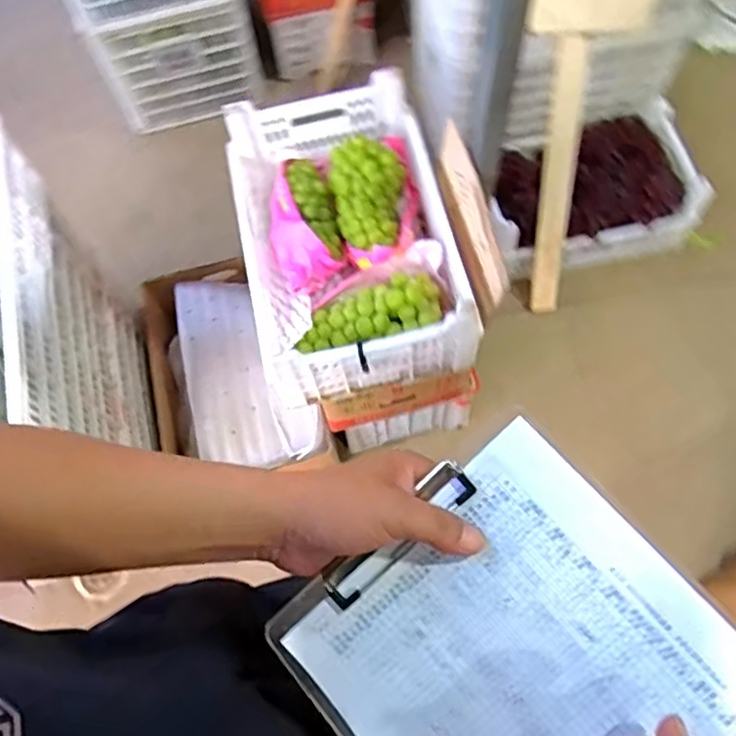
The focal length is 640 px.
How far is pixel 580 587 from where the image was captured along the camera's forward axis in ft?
1.227

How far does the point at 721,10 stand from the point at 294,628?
6.553 ft

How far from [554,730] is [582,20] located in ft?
4.100

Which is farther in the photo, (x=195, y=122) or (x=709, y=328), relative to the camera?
(x=195, y=122)

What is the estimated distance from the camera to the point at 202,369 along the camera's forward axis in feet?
4.227

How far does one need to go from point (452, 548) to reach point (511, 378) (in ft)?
3.644

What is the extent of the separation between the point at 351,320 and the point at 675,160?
968 mm

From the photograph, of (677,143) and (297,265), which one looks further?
(677,143)

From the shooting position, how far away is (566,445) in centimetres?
138.4

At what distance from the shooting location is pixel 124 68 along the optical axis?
159.9 centimetres

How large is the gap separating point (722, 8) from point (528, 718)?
1978 millimetres

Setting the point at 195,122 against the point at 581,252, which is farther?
the point at 195,122

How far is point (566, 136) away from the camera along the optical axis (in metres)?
1.318

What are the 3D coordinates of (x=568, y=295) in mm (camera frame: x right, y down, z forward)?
(483, -175, 1539)

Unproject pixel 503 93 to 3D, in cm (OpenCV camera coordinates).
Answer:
(18.0, -36.6, 85.2)

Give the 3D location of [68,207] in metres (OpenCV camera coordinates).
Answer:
(-0.814, -0.437, 1.740)

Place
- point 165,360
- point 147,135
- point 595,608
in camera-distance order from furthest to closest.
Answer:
point 147,135 > point 165,360 > point 595,608

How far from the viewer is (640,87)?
150.4cm

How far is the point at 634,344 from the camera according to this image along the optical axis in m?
1.500

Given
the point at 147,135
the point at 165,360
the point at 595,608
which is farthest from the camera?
the point at 147,135

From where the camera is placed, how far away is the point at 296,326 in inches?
40.13

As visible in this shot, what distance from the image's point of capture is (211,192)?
5.732 feet

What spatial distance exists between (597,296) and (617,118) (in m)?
0.430
